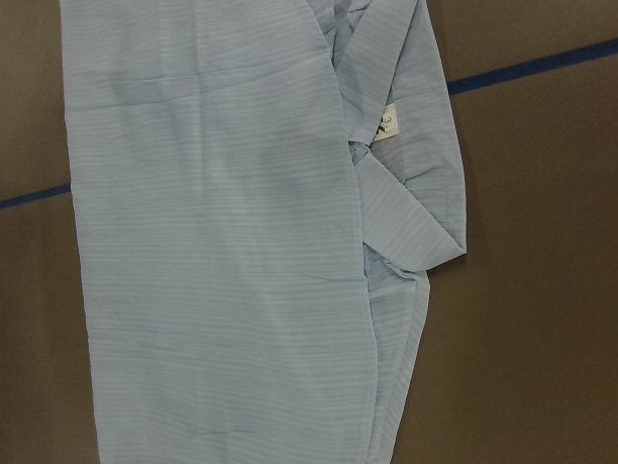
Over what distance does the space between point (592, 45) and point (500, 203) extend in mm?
119

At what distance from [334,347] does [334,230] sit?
94 mm

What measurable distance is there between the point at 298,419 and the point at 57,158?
1.306 feet

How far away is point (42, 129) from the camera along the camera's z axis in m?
0.552

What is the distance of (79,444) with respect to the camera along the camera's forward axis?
0.508 m

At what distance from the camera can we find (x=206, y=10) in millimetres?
452

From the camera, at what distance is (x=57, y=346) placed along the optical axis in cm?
52.8

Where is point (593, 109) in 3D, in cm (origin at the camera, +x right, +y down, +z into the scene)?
(18.8, -8.1, 30.6)

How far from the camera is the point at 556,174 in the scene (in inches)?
12.37

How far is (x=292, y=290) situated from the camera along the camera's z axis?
1.307 ft

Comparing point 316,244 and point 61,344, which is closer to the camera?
point 316,244

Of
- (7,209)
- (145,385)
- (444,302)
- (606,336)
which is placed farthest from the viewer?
(7,209)

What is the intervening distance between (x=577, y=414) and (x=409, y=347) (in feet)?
0.382

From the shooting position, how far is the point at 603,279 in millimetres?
300

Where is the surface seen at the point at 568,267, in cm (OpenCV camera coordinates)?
(17.3, 2.4, 31.0)

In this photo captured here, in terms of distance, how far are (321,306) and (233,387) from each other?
0.381 feet

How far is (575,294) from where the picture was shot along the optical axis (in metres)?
0.307

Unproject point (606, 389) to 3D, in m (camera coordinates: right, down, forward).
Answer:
(0.192, 0.102, 0.298)

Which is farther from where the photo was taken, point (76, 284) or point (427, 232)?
point (76, 284)

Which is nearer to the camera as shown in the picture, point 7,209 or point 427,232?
point 427,232

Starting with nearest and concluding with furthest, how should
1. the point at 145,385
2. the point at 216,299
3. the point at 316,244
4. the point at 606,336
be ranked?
the point at 606,336 < the point at 316,244 < the point at 216,299 < the point at 145,385

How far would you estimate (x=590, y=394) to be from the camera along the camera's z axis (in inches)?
11.88

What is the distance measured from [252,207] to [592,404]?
11.62 inches
